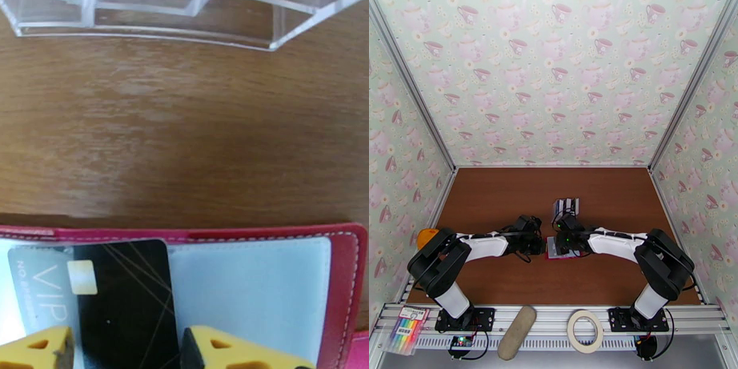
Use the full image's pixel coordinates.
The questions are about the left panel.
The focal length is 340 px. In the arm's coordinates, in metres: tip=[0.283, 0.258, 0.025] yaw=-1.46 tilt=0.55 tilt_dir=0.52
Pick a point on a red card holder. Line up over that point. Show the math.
Red card holder: pixel (146, 235)
Going straight down, the gripper lands at: (151, 324)
Error right in the picture: about -0.003 m
Error up in the picture: about 0.026 m
Picture right, in the arm's axes = (cos(yaw), sin(yaw)) = (cos(-1.46), sin(-1.46)) = (0.111, -0.994)
Picture up, in the arm's axes = (-sin(yaw), cos(yaw)) = (0.994, 0.111)
Move = error right * picture right + error up * picture up = -0.003 * (0.111, -0.994) + 0.026 * (0.994, 0.111) = (0.026, 0.006) m
Target = tip + move = (0.283, 0.258) + (0.026, 0.006) = (0.309, 0.264) m
Distance to move = sqrt(0.026^2 + 0.006^2) = 0.027 m
Lined up to begin with (within 0.02 m)? 0.027 >= 0.02, so no
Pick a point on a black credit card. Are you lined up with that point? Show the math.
Black credit card: pixel (122, 298)
Going straight down, the gripper lands at: (151, 324)
Error right in the picture: about -0.008 m
Error up in the picture: about 0.008 m
Picture right, in the arm's axes = (cos(yaw), sin(yaw)) = (cos(-1.46), sin(-1.46)) = (0.111, -0.994)
Picture up, in the arm's axes = (-sin(yaw), cos(yaw)) = (0.994, 0.111)
Move = error right * picture right + error up * picture up = -0.008 * (0.111, -0.994) + 0.008 * (0.994, 0.111) = (0.007, 0.009) m
Target = tip + move = (0.283, 0.258) + (0.007, 0.009) = (0.290, 0.267) m
Distance to move = sqrt(0.007^2 + 0.009^2) = 0.011 m
Lined up (within 0.02 m)? 0.011 < 0.02, so yes
